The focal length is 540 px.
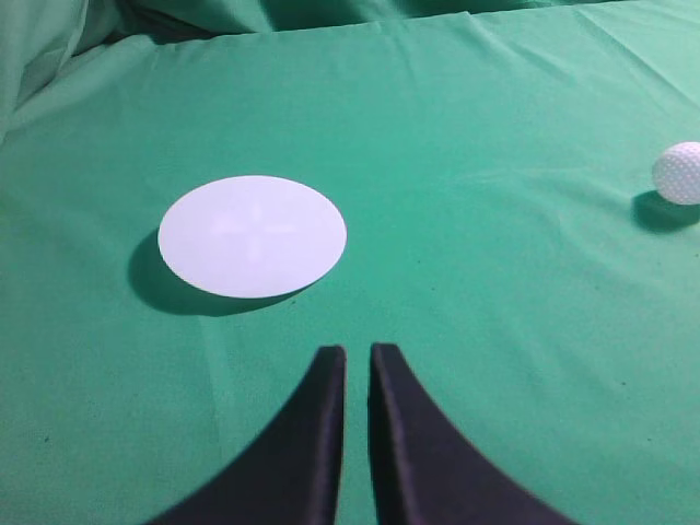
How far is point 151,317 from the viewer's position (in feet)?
1.01

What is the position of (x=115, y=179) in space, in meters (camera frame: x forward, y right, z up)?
(0.425, -0.184, 0.050)

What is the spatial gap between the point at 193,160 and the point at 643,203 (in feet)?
1.10

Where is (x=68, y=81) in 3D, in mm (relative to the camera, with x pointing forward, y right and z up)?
(565, -294, 169)

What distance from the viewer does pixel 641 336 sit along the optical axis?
275 millimetres

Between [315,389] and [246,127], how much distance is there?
0.42 m

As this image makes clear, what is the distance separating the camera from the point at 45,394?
0.887 ft

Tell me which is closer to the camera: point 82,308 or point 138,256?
point 82,308

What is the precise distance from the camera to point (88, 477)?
23.6 centimetres

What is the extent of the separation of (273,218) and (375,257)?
7.7 centimetres

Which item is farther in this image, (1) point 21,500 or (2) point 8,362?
(2) point 8,362

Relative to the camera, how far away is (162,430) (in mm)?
251

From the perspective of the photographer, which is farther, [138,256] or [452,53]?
[452,53]

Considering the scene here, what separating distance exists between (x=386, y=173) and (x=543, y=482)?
24.6 cm

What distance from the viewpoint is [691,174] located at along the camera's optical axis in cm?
33.0

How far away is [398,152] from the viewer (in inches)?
16.99

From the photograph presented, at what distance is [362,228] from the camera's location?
0.36m

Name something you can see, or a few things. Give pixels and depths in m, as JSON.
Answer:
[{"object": "white plate", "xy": [252, 236], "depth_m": 0.348}]
